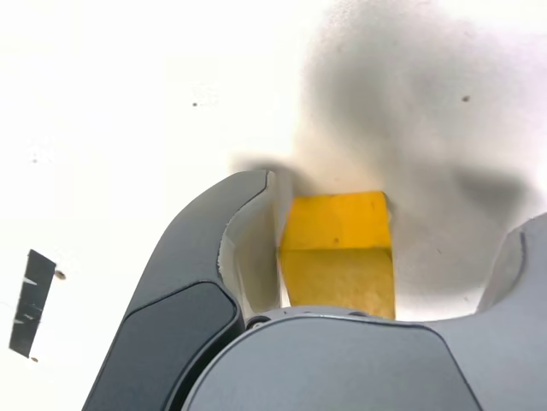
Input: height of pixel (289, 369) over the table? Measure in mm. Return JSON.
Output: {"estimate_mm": 102}
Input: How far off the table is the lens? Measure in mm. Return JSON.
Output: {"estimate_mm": 134}
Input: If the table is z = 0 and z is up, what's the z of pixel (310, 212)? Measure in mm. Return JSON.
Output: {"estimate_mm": 16}
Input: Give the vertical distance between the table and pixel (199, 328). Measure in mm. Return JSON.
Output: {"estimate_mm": 95}
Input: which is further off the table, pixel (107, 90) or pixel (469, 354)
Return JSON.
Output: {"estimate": "pixel (469, 354)"}
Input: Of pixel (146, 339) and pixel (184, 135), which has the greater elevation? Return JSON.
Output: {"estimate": "pixel (146, 339)"}
